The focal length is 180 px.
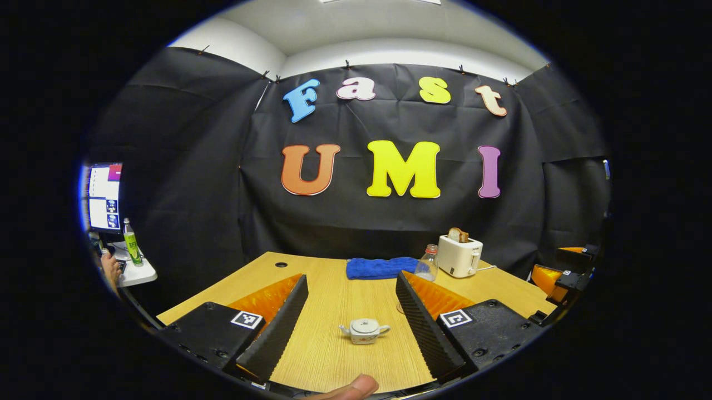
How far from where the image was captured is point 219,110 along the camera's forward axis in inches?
24.75

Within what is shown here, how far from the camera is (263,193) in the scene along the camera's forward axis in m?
0.804

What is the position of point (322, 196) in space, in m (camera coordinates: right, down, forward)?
(-0.139, -0.033, 0.793)

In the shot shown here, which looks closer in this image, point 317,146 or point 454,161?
point 454,161

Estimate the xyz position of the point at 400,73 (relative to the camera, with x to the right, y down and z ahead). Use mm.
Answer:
(289, -914, 791)

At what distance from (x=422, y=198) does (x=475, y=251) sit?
1.138 feet

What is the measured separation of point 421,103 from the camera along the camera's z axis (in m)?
0.750

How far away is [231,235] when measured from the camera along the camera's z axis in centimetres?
74.9

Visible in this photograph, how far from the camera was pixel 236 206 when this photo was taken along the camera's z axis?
78.9 centimetres

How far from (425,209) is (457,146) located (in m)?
0.382

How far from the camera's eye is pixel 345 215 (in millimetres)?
775

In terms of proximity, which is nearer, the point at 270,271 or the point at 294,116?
the point at 270,271

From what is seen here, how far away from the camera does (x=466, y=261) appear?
1.687 ft

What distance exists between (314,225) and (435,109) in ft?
2.965

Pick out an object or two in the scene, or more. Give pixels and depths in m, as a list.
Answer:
- teapot (364,331): 0.228 m
- towel (380,267): 0.645 m
- table (334,311): 0.384 m

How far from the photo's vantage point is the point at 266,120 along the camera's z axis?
0.857m

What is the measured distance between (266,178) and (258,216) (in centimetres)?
23.3

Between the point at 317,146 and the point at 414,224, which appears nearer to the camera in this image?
the point at 414,224
